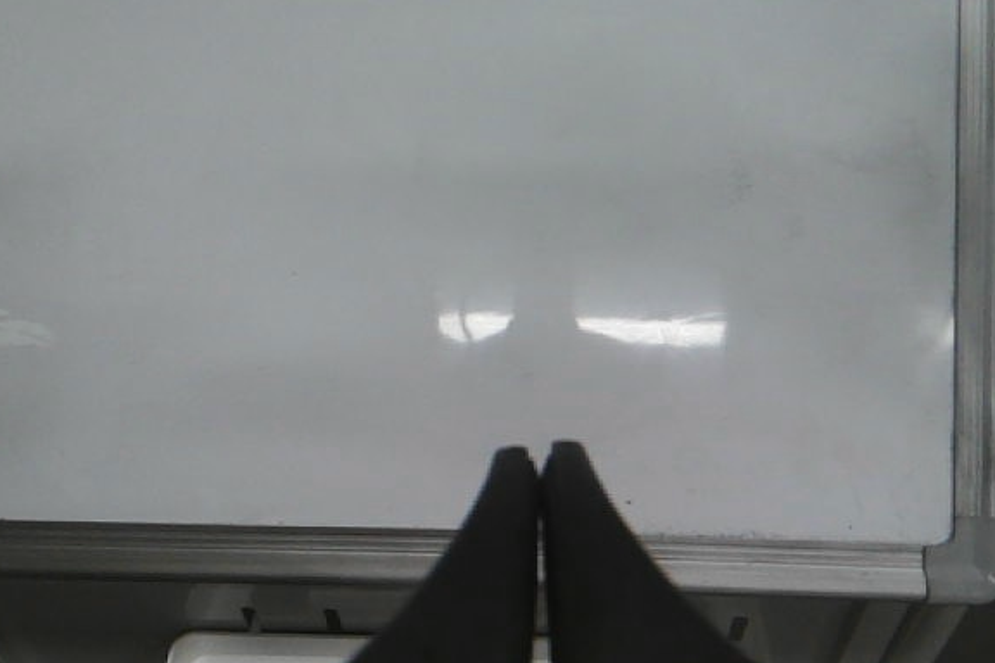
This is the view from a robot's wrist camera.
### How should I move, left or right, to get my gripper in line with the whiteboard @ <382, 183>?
I'd say left.

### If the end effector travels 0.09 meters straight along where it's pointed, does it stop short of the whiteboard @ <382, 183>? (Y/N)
Y.

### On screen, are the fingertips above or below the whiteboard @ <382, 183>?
In the image, the fingertips are below the whiteboard @ <382, 183>.

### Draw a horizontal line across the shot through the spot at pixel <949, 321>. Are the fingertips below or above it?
The fingertips appear below the spot at pixel <949, 321> in the shot.

